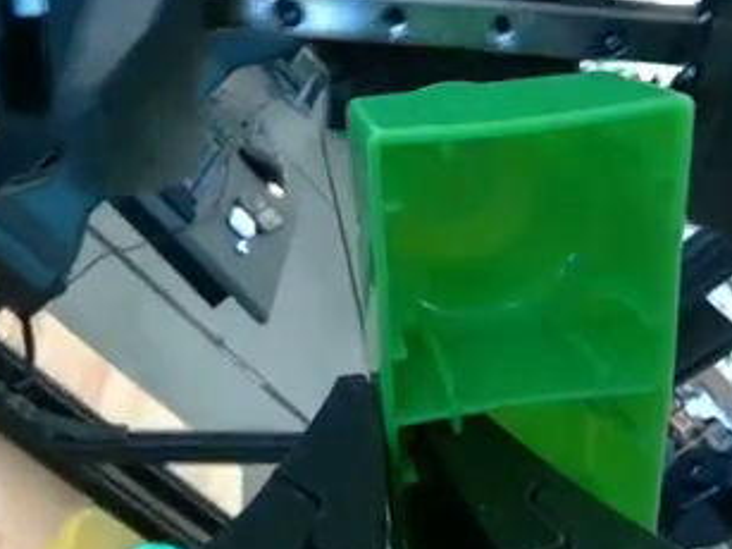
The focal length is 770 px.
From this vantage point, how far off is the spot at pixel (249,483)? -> 83.4 centimeters.
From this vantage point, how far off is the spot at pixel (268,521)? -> 6.5 centimeters.
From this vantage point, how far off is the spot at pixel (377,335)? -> 8.6 centimeters.
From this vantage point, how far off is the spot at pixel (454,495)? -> 7.2 centimeters.
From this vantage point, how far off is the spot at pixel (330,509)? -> 6.7 centimeters.
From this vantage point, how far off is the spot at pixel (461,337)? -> 8.9 centimeters.
